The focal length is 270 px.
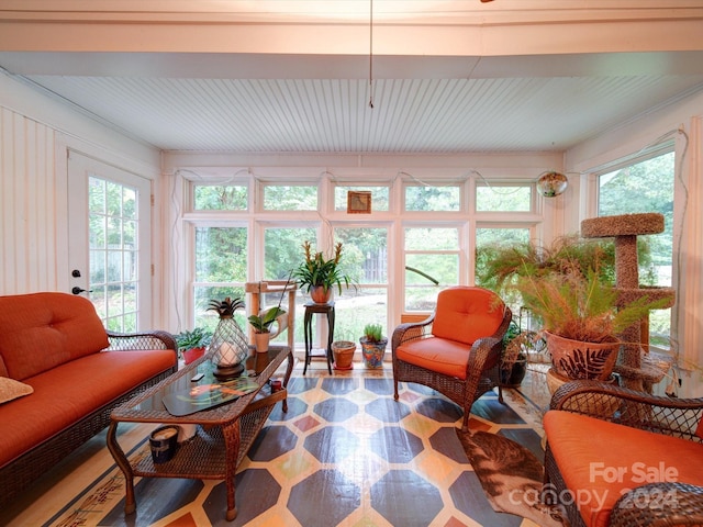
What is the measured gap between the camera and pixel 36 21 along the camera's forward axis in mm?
1413

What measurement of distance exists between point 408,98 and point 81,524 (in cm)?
303

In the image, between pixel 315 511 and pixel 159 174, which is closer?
pixel 315 511

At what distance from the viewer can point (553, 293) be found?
150 cm

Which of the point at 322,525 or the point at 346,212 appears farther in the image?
the point at 346,212

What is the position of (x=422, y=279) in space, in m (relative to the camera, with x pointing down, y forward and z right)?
(0.19, 3.23, 0.86)

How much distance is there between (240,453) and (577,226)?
362 centimetres

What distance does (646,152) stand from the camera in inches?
89.3

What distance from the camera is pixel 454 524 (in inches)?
46.8

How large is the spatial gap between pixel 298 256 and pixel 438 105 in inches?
83.2

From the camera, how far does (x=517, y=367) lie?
241cm

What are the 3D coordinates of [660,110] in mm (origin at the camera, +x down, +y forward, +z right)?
(-1207, 2104, 2435)

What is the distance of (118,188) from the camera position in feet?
8.61

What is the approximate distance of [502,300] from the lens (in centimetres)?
190

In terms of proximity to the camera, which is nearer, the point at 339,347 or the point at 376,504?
the point at 376,504

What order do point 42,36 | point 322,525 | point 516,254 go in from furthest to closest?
point 516,254, point 42,36, point 322,525

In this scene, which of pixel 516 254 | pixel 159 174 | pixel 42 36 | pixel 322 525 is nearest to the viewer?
pixel 322 525

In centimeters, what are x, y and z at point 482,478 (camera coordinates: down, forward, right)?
(115, 143, 71)

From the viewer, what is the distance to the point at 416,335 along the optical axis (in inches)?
90.7

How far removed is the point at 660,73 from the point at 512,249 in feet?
4.85

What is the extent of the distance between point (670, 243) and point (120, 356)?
419cm

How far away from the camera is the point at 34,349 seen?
1556 mm

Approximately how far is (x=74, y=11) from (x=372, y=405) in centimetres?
301
